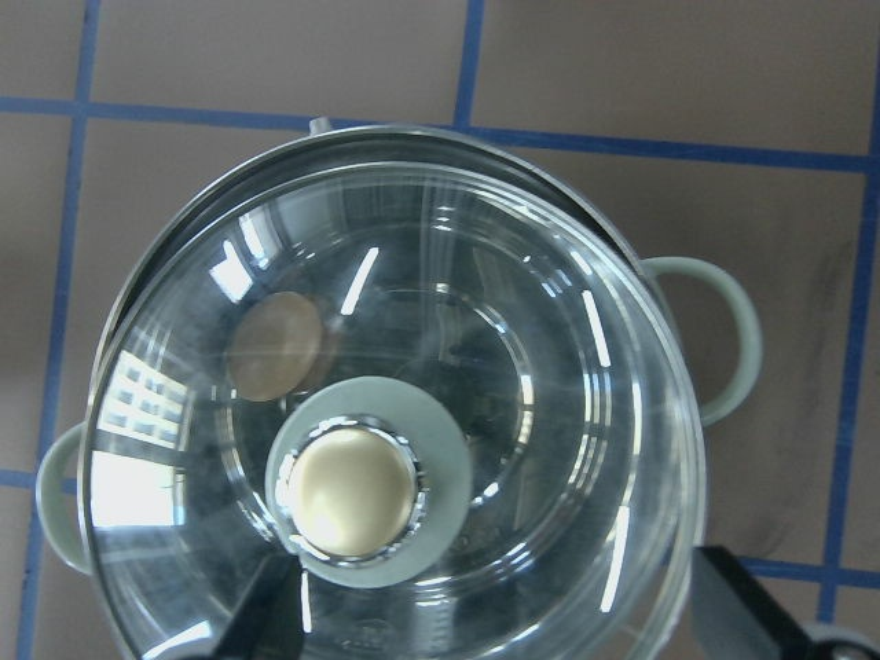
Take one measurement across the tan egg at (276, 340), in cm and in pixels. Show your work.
Actual size ≈ 5.3 cm
Edges: (247, 399), (300, 295)
Size in pixels = √((300 − 247)² + (399 − 295)²) = 117 px
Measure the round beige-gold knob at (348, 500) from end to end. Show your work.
Actual size ≈ 4.0 cm
Edges: (331, 553), (371, 431)
Size in pixels = √((371 − 331)² + (553 − 431)²) = 128 px
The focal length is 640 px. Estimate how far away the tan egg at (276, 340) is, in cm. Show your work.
Distance = focal length × actual size / size in pixels = 640 × 5.3 / 117 = 29.0 cm
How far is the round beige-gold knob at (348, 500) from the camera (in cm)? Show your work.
Distance = focal length × actual size / size in pixels = 640 × 4.0 / 128 = 20.0 cm
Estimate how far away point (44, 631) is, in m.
0.403
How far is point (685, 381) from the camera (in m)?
0.239
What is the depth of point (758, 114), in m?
0.371
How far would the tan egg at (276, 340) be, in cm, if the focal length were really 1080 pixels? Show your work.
Distance = focal length × actual size / size in pixels = 1080 × 5.3 / 117 = 48.9 cm
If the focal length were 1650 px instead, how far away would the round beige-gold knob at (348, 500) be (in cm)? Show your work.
Distance = focal length × actual size / size in pixels = 1650 × 4.0 / 128 = 51.6 cm
